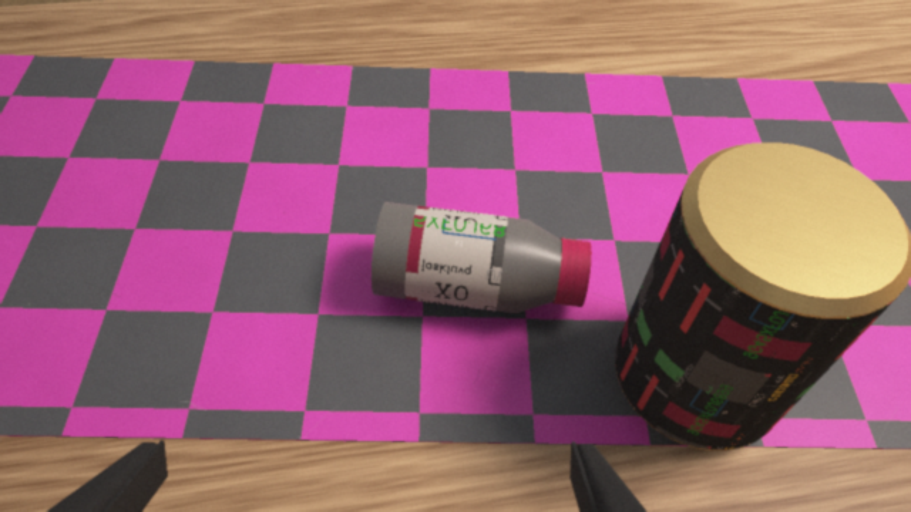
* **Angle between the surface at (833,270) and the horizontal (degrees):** 0
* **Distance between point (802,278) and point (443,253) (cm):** 14
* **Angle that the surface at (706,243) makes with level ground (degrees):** 45
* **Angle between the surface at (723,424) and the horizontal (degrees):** 90
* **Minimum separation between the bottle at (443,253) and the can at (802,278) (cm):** 2
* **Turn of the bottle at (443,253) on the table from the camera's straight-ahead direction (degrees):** 86
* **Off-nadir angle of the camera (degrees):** 37
